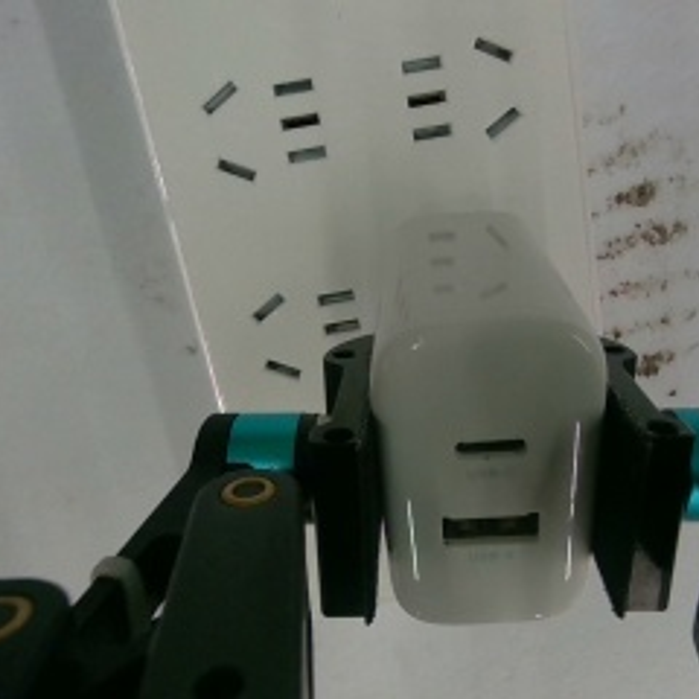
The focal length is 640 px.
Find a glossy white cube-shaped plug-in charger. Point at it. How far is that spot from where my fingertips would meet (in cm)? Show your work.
Where the fingertips would meet: at (457, 385), depth ≈ 11.2 cm
Glossy white cube-shaped plug-in charger: at (487, 391), depth ≈ 8.1 cm
Ahead = object depth − fingertip depth = 8.1 − 11.2 = -3.1 cm
Right of the fingertips ≈ 0.2 cm
Down from the fingertips ≈ -0.1 cm
Total distance = √(ahead² + right² + down²) = √((-3.1)² + 0.2² + (-0.1)²) = 3.1 cm
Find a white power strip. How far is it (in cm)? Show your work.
Location: (345, 117)
Opposite edges: (170, 210), (579, 167)
Size in pixels = √((579 − 170)² + (210 − 167)²) = 411 px
True size ≈ 8.3 cm
Depth = focal length × true size / size in pixels = 640 × 8.3 / 411 = 12.9 cm
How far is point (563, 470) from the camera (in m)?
0.09
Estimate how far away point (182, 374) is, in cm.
16.4
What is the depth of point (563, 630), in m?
0.19
